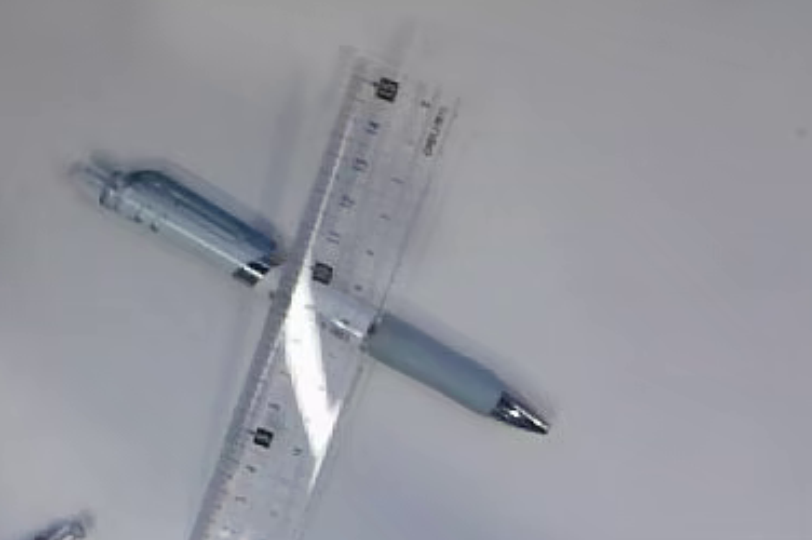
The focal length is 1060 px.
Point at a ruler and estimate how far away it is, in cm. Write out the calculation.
Pixel: (389, 135)
Endpoints: (265, 326), (363, 360)
Span in the image = √((363 - 265)² + (360 - 326)²) = 104 px
Physical span ≈ 3.0 cm
Distance from the camera = focal length · physical span / span in the image = 1060 · 3.0 / 104 = 30.6 cm
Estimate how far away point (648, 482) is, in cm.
29.3
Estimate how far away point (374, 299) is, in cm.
29.4
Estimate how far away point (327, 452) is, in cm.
30.3
